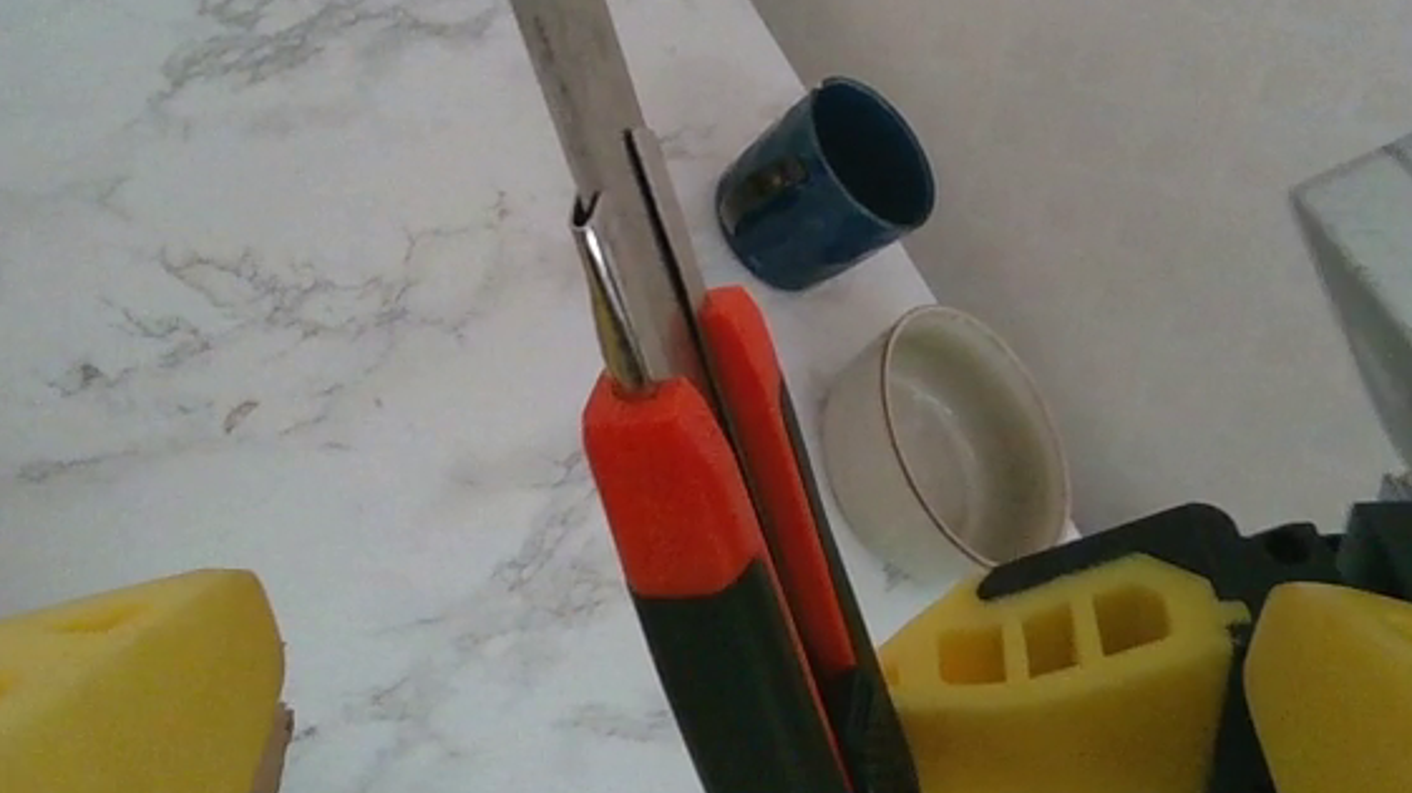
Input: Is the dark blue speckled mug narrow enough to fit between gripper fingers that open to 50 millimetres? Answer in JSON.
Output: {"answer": false}
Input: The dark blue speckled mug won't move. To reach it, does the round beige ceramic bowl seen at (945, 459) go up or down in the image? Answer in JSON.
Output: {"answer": "up"}
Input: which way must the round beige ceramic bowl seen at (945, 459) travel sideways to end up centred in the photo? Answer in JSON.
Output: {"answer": "left"}
